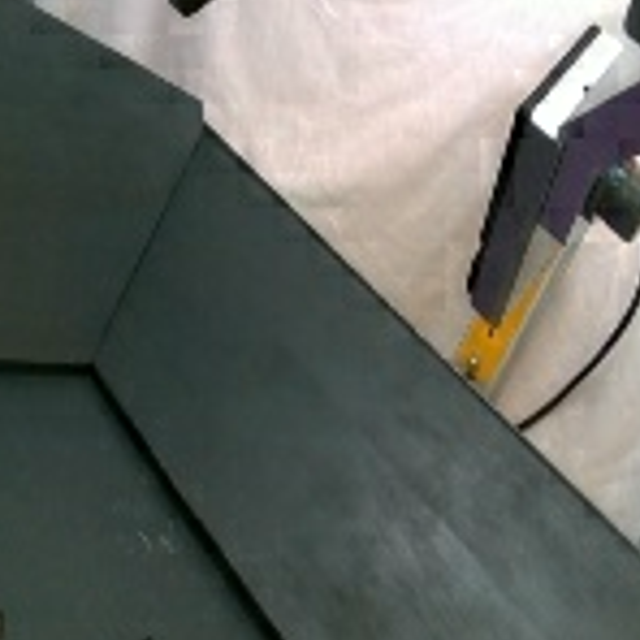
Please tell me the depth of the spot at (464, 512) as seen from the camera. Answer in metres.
About 0.468 m.
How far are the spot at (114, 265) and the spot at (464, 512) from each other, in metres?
Somewhere around 0.302 m.
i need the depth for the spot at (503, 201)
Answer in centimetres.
Its depth is about 12.1 cm.
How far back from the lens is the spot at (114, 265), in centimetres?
About 54.1 cm.
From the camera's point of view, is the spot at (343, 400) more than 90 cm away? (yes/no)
No
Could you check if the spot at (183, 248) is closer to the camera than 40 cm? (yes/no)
No
